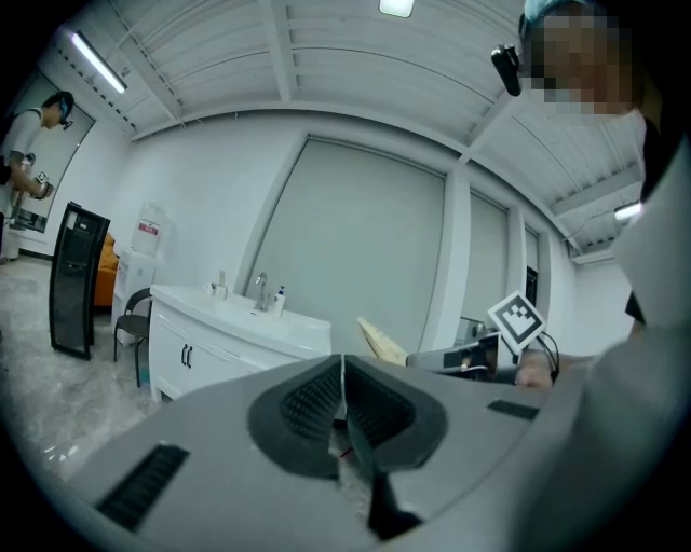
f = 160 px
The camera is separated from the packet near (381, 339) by 23.4 cm.
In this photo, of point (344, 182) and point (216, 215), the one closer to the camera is point (216, 215).
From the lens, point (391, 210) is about 140.4 cm away.
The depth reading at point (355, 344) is 124.8 cm.
